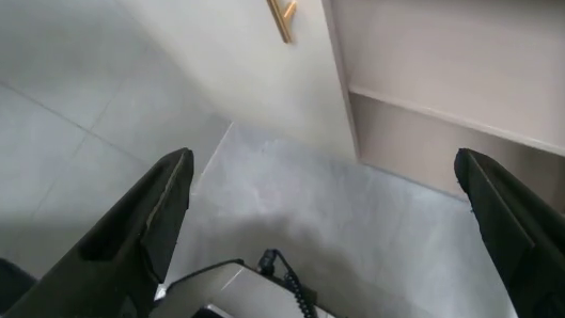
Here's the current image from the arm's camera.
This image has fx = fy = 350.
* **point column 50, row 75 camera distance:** 72.5 cm
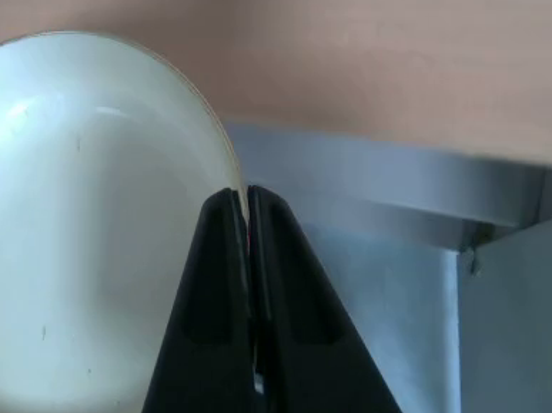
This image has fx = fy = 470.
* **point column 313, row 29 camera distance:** 25.1 cm
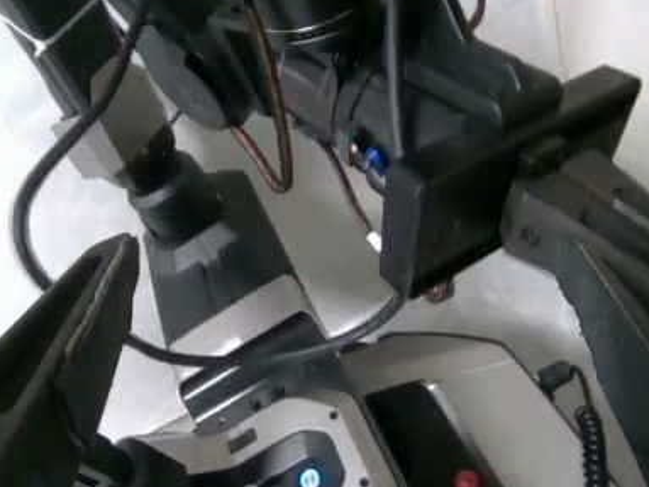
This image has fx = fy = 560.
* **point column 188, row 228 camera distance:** 73.3 cm
